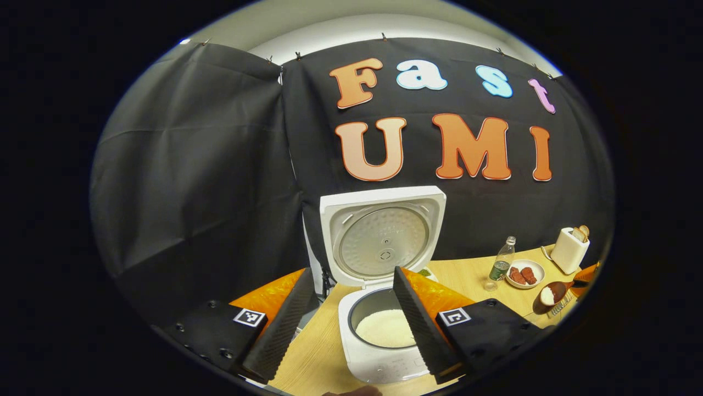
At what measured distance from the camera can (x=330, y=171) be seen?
89.8 centimetres

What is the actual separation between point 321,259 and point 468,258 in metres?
0.87

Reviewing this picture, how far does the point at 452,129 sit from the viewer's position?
0.56m

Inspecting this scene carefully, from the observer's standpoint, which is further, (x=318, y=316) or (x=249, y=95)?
(x=249, y=95)

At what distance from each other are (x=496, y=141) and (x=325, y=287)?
1.50 metres

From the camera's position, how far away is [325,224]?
28.4cm

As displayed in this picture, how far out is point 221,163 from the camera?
48.7cm

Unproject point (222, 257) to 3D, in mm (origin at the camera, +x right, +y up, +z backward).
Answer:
(-466, -228, -463)

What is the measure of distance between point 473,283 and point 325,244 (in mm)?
530

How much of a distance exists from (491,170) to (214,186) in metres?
1.04

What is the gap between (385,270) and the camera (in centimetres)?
36.5

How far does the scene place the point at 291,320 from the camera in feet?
0.26

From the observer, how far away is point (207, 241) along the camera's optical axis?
41.3 cm

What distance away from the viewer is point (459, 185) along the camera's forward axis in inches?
24.19

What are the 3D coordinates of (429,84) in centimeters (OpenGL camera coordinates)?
(32.5, 56.9, -55.0)

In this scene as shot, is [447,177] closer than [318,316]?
No

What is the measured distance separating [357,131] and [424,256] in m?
0.65

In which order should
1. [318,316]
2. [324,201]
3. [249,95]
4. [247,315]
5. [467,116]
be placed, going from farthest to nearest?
[249,95]
[467,116]
[318,316]
[324,201]
[247,315]

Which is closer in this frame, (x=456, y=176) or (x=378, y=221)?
(x=378, y=221)

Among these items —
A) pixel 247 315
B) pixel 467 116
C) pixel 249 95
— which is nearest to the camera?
pixel 247 315

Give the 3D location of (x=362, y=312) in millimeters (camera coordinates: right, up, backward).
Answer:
(20, -293, -326)

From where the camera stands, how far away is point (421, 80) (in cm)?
55.6

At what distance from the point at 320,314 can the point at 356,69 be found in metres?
1.19
